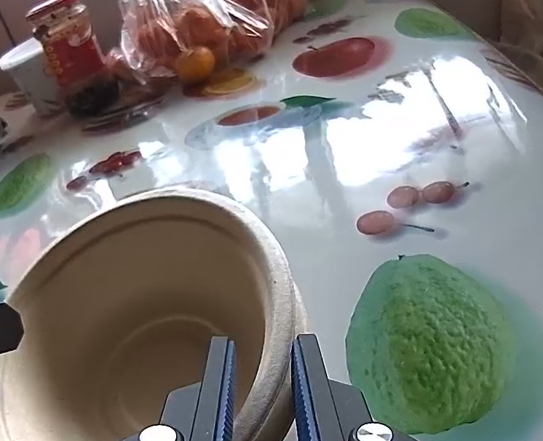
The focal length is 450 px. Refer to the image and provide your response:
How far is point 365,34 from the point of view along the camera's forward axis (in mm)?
430

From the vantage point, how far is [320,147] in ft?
1.00

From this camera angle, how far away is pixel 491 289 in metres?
0.19

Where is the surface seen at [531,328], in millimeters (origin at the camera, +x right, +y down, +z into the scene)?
(113, 46, 166)

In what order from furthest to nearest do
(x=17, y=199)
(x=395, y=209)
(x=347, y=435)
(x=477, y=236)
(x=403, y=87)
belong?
(x=17, y=199)
(x=403, y=87)
(x=395, y=209)
(x=477, y=236)
(x=347, y=435)

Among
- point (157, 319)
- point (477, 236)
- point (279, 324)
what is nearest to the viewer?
point (279, 324)

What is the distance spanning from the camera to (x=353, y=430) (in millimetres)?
79

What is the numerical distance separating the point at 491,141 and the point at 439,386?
0.17 metres

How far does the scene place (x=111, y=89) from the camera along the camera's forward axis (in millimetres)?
463

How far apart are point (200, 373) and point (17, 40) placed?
0.75 m

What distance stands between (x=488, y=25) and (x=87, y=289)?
2.340ft

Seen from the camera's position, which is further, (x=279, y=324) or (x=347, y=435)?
(x=279, y=324)

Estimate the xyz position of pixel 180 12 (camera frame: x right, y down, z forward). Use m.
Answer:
(-0.092, -0.216, 0.422)

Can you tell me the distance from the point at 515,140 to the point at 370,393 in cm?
18.7

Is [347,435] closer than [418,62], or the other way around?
[347,435]

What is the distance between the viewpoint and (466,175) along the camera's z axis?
0.24 m

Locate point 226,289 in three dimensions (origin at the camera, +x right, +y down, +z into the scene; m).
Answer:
(-0.017, 0.026, 0.170)

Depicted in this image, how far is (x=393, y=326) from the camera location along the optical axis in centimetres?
19.1

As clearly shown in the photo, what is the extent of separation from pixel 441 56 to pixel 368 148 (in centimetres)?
13.9

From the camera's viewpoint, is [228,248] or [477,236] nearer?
[228,248]

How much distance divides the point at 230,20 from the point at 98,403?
14.79 inches

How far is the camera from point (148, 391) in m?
0.17

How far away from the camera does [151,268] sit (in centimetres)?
18.6
